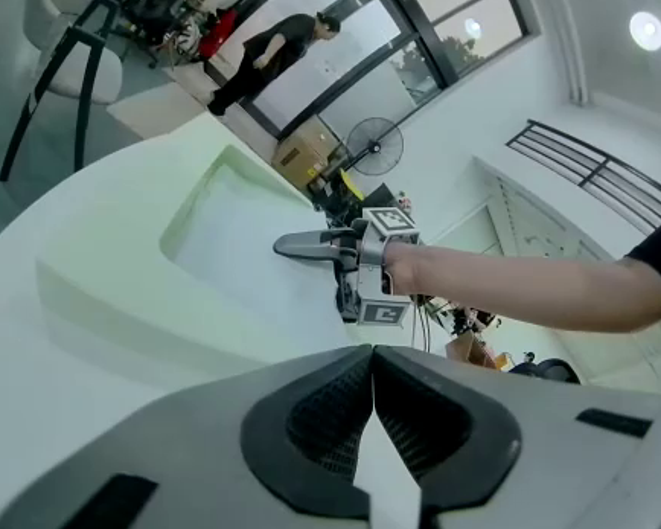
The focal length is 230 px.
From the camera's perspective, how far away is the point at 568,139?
197.9 centimetres

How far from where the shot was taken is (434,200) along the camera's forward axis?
3.562 m

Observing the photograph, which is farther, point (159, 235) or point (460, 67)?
point (460, 67)

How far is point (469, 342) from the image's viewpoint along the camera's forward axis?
26.73 inches

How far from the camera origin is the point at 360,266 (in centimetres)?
27.1

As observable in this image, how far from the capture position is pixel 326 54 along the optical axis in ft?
7.255

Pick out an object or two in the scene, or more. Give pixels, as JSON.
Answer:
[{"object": "tray", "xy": [105, 299]}]

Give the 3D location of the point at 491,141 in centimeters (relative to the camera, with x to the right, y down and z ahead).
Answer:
(254.8, -196.7, 282.0)

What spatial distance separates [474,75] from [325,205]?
283.2 centimetres

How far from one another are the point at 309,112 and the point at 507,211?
4.273 meters

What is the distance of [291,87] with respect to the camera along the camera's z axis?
2.484m

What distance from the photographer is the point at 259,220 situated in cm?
31.1

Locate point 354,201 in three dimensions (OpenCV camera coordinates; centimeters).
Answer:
(26.7, -72.9, 260.8)

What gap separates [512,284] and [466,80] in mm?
3692

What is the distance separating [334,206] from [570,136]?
3.651 metres

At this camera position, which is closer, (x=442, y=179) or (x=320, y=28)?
(x=320, y=28)

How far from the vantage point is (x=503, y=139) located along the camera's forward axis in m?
2.796

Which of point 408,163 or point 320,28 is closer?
point 320,28
